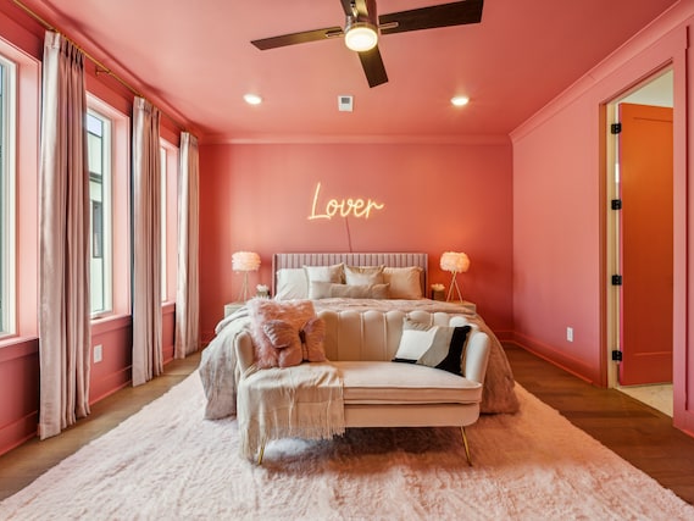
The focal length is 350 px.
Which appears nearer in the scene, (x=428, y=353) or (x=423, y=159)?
(x=428, y=353)

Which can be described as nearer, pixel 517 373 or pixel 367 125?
pixel 517 373

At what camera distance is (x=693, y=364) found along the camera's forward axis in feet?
8.02

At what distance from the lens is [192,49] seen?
2.98m

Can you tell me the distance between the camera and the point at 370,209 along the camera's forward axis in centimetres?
512

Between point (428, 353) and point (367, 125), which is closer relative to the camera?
point (428, 353)

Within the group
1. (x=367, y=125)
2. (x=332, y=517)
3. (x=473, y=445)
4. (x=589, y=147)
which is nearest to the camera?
(x=332, y=517)

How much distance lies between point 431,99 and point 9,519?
4.47 meters

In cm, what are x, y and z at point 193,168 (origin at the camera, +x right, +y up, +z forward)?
(-204, 121, 471)

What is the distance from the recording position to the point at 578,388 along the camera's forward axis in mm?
3352

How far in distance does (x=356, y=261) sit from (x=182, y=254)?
7.45ft

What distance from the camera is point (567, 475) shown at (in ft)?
6.55

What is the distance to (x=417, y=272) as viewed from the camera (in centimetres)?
452

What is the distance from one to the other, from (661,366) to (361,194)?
152 inches

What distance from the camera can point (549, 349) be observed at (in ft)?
13.9

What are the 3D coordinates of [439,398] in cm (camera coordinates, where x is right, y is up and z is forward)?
(55, -82, 211)

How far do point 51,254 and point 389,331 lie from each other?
251 centimetres

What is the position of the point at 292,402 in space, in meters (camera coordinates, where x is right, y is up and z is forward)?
(-0.32, -0.84, 2.10)

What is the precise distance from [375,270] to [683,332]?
112 inches

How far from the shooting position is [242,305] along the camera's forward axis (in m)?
4.47

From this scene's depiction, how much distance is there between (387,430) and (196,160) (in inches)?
163

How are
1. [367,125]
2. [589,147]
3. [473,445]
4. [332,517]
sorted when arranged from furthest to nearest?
1. [367,125]
2. [589,147]
3. [473,445]
4. [332,517]

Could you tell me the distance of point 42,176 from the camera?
2515 millimetres
